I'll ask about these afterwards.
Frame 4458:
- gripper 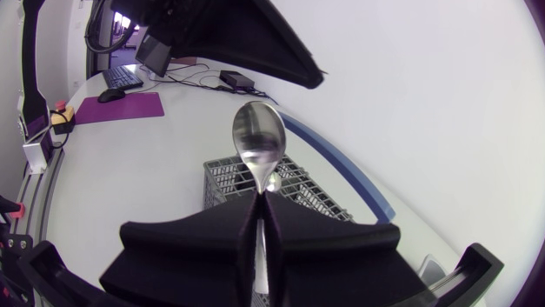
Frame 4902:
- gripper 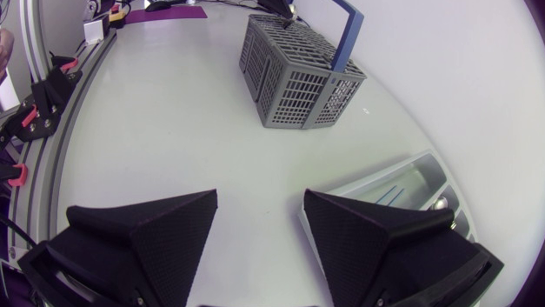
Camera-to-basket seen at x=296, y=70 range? Depth: 0.232 meters.
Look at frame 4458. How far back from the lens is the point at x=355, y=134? Close to 0.676 meters.
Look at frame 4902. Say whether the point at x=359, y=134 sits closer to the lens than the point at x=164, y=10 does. yes
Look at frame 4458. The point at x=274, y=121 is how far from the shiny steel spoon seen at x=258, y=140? Somewhere around 0.014 meters.
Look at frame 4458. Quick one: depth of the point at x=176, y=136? The depth is 0.502 meters.
